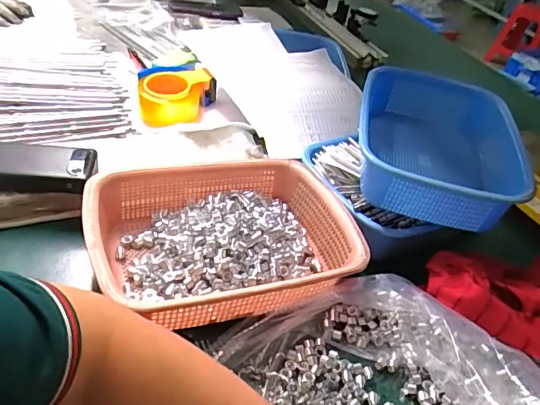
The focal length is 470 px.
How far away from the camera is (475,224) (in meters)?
0.553

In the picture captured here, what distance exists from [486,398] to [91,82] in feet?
2.241

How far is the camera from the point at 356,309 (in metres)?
0.536

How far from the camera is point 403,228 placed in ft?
1.917

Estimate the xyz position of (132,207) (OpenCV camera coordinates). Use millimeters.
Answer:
(-171, 6, 581)

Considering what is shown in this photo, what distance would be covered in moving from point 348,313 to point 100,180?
1.055ft

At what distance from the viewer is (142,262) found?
20.71 inches

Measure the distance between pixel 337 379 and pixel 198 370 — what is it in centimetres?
19.7

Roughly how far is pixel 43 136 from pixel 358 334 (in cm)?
48.1

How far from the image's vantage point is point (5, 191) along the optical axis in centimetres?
54.5

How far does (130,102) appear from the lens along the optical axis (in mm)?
752

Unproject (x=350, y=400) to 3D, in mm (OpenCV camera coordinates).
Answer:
(78, 193, 455)

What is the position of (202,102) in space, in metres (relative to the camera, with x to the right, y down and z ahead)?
(-0.123, -0.181, 0.848)

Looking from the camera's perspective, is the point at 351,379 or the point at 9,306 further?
the point at 351,379

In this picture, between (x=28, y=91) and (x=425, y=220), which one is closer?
(x=425, y=220)

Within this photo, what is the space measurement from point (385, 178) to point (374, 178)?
0.101 feet

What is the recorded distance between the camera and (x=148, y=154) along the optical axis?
692 millimetres

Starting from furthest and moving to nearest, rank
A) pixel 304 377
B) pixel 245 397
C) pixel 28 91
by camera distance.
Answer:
pixel 28 91 > pixel 304 377 > pixel 245 397

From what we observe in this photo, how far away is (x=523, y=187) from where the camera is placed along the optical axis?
51.7 cm

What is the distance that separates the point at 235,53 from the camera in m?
0.982

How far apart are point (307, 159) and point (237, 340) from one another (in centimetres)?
29.6

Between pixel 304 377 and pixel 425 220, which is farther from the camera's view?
pixel 425 220

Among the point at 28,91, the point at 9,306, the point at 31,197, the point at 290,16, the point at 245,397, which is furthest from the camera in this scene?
the point at 290,16
